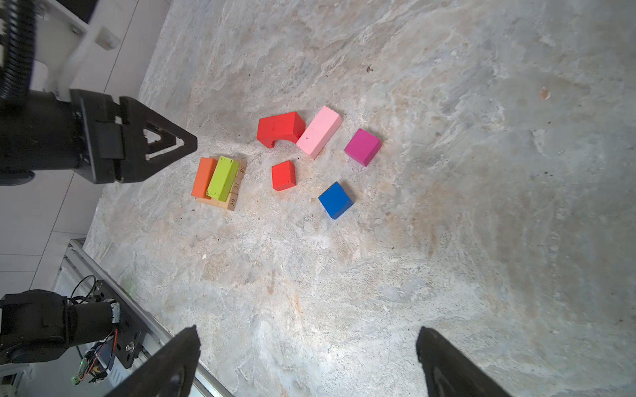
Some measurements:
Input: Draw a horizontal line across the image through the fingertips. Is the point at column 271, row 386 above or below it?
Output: below
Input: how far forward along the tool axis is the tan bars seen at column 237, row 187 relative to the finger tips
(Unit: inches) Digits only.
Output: 11
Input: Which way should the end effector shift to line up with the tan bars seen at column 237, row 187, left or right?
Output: left
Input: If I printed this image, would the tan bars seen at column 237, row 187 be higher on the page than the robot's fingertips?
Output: yes
